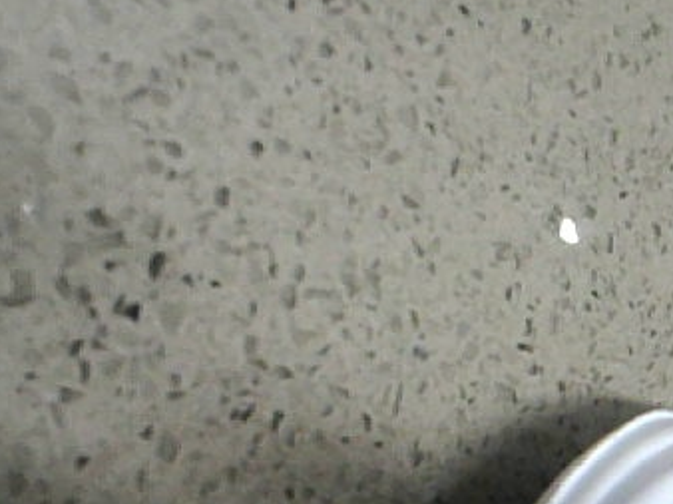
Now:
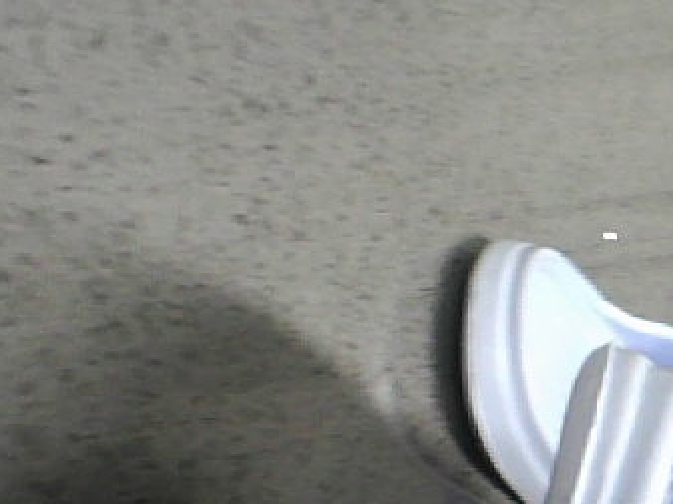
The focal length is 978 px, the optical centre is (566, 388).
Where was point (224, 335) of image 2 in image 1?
out of view
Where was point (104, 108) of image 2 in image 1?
out of view
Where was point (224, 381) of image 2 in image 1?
out of view
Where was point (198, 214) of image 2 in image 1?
out of view
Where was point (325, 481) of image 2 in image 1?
out of view
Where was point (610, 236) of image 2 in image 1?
out of view
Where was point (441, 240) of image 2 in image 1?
out of view
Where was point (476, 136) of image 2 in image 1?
out of view
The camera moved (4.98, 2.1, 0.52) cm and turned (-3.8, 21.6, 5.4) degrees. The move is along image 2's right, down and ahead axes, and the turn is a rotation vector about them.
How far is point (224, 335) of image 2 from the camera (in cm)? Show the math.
Match in image 1: out of view, so can't triangulate
Estimated depth: about 21.9 cm
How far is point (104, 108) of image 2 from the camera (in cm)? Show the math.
Match in image 1: out of view, so can't triangulate
Estimated depth: about 19.3 cm
